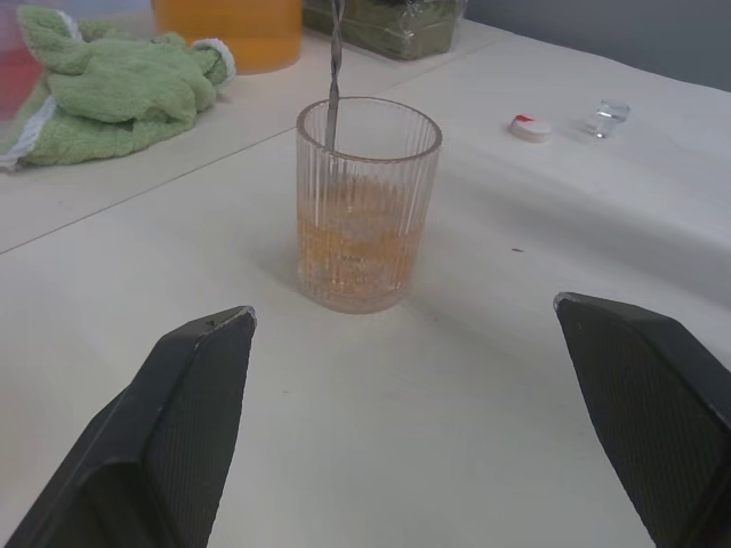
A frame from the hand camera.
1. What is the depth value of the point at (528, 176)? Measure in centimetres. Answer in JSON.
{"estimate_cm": 37.0}
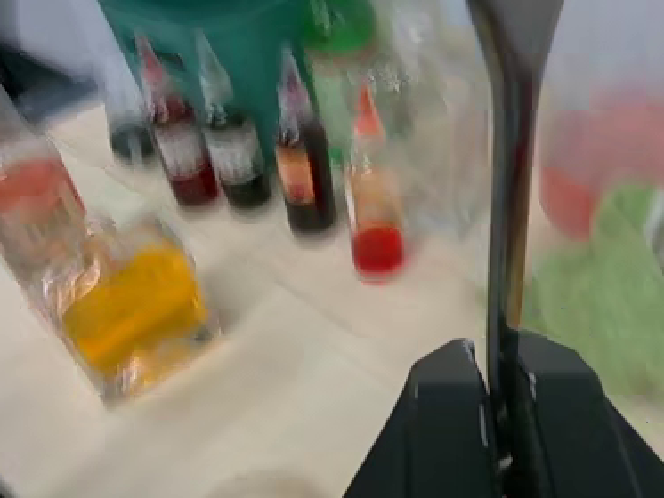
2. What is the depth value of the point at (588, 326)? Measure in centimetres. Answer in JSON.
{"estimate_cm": 39.1}
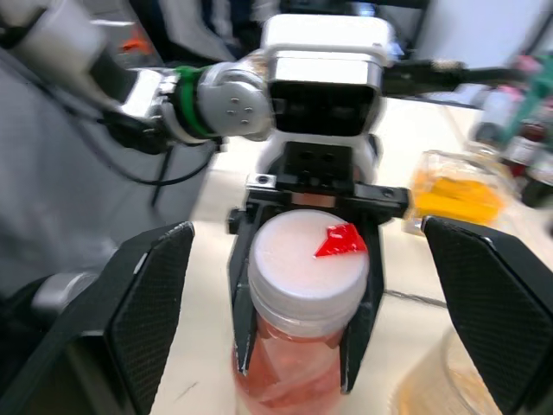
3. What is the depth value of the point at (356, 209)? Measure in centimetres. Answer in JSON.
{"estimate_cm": 15.5}
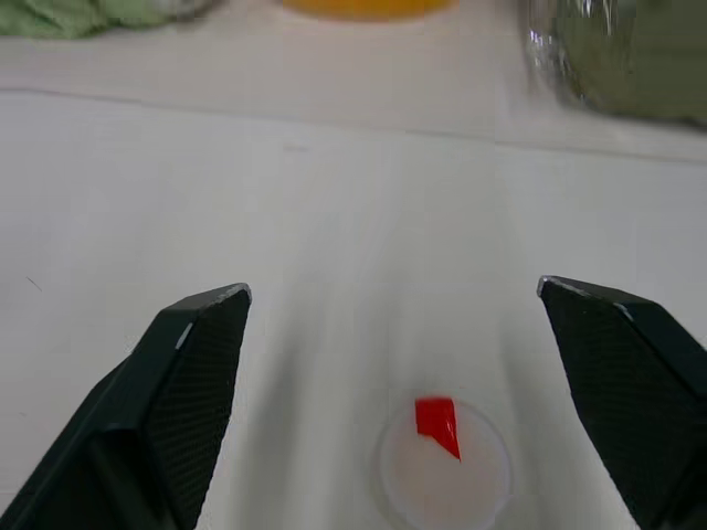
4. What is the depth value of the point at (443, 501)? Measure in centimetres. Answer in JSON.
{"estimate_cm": 11.7}
